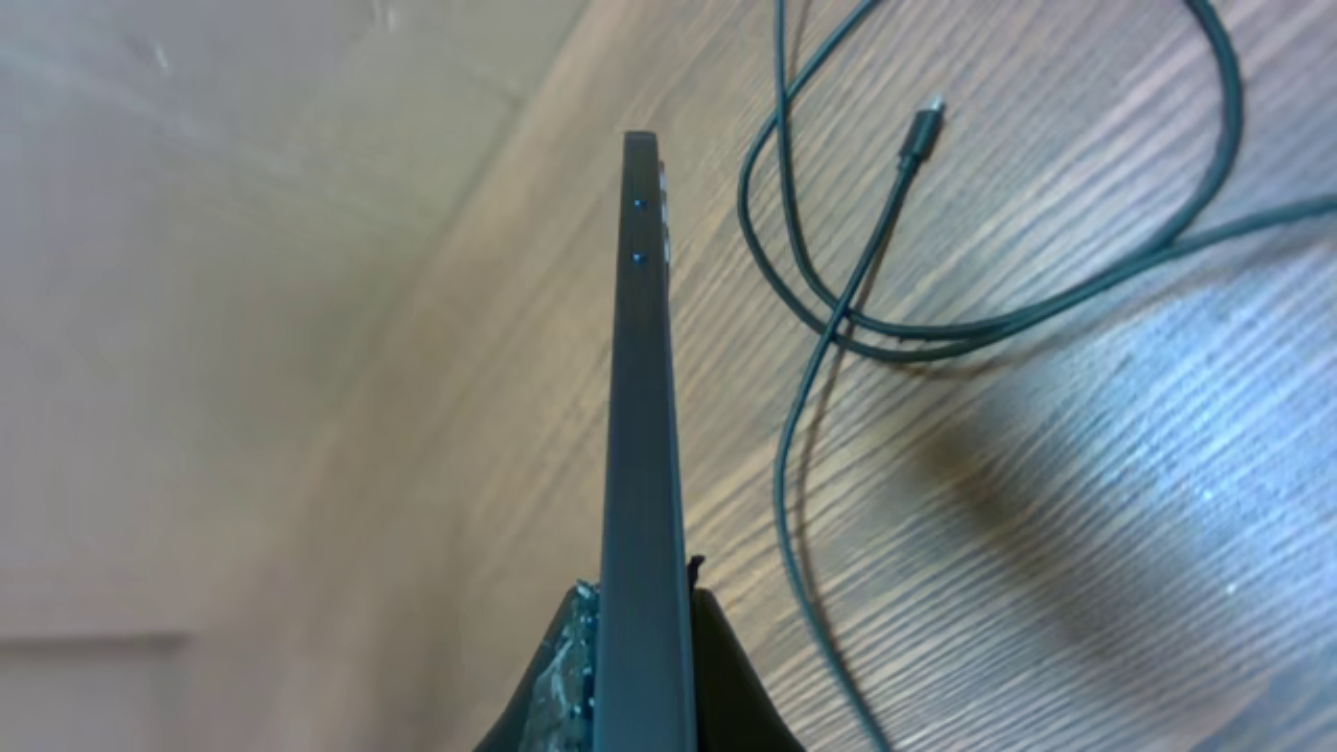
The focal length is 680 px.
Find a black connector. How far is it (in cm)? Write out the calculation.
Location: (922, 136)
Endpoints: (910, 162), (938, 97)
Apparent size = √((938 − 910)² + (162 − 97)²) = 71 px
True size ≈ 3.0 cm
Distance = focal length × true size / apparent size = 680 × 3.0 / 71 = 28.7 cm
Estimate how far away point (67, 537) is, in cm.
68.0
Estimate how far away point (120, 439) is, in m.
0.624
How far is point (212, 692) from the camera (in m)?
0.780
